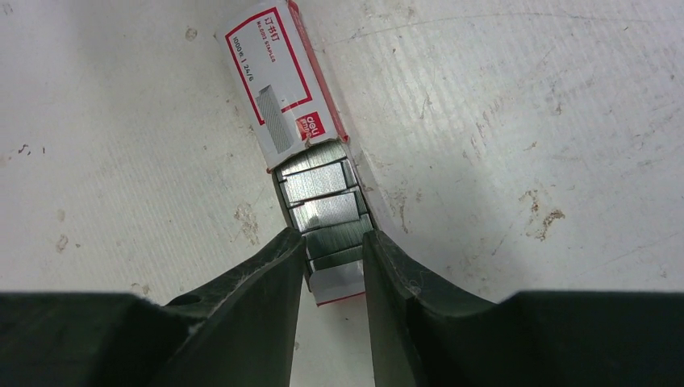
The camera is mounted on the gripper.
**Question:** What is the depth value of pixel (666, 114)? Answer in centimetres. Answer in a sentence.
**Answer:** Seen from the camera, pixel (666, 114) lies at a depth of 13.3 centimetres.

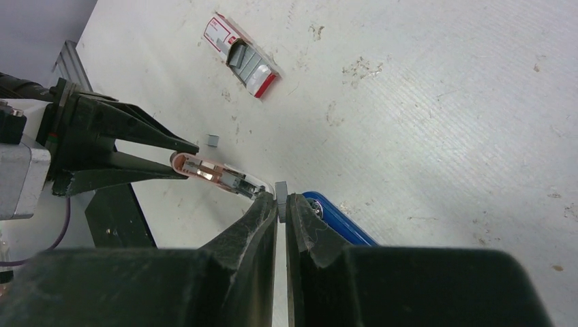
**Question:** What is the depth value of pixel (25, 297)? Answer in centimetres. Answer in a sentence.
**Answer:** Seen from the camera, pixel (25, 297) lies at a depth of 3.0 centimetres.

